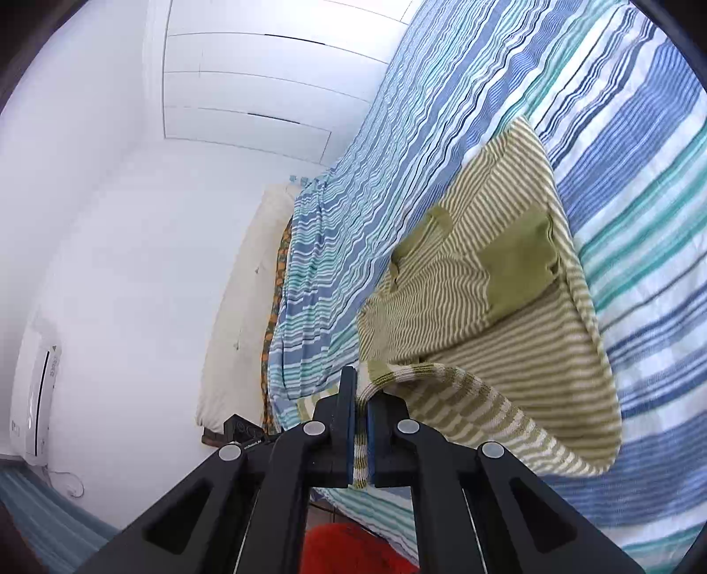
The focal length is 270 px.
How far does the camera sit from the point at 171,483?
=> 38.5 inches
What's the camera depth reading for the point at 416,158?
=> 18.1 inches
i need the depth for the point at 274,260
=> 55.7 inches
Which is nearer in depth, the point at 309,209 or the point at 242,218?
=> the point at 309,209
Which one is less deep in the scene, the point at 266,335 or the point at 381,190?
=> the point at 381,190
